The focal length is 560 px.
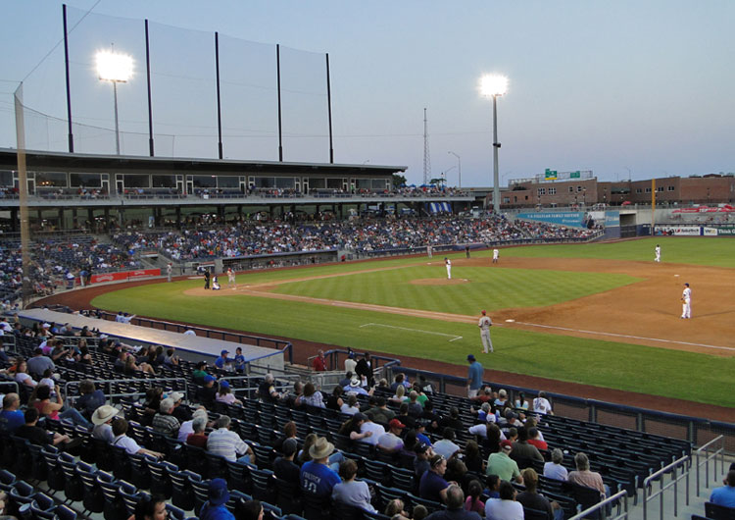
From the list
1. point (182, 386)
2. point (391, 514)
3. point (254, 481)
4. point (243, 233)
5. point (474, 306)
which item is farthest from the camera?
point (243, 233)

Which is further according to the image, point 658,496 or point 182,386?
point 182,386

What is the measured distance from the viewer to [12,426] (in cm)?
748

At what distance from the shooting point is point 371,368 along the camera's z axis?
47.0 feet

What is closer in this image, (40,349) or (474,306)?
(40,349)

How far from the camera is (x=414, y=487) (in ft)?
21.7

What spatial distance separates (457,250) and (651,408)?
52146mm

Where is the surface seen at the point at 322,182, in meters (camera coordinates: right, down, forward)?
(-5.73, -9.88, 72.19)

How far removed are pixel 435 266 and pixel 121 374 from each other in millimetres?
36736

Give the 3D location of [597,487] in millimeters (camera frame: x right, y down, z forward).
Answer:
(2740, 2705, 6699)

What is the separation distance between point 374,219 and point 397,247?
1258cm

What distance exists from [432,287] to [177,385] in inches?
921

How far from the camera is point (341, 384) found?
12773mm

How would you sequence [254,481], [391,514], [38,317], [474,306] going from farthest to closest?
[474,306]
[38,317]
[254,481]
[391,514]

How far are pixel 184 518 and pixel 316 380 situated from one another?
31.7 ft

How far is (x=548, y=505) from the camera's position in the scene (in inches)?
225

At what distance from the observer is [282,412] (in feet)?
32.9

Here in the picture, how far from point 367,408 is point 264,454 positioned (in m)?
3.19

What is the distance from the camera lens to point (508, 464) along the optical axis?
6.73m

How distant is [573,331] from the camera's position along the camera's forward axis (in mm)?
22281

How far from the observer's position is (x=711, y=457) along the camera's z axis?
379 inches

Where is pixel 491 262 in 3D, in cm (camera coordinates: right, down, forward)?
(1080, 21, 4897)

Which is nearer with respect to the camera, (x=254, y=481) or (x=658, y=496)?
(x=254, y=481)
